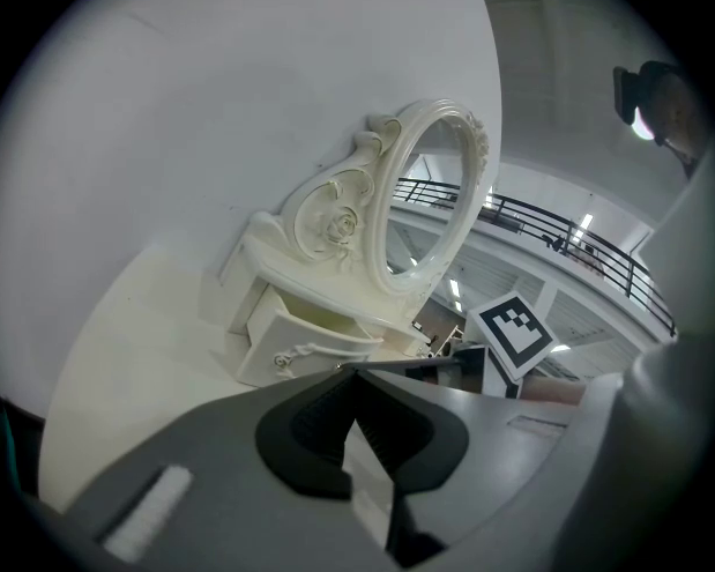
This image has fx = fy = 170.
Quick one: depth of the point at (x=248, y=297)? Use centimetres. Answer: ~15.7 cm.
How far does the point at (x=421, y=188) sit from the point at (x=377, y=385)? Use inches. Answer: ~175.8 in.
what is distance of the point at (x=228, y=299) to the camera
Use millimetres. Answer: ~186 mm.
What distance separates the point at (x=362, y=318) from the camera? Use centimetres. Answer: ~25.0 cm.
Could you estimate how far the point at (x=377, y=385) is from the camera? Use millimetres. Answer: ~83 mm.
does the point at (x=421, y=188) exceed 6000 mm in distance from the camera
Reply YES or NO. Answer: NO.
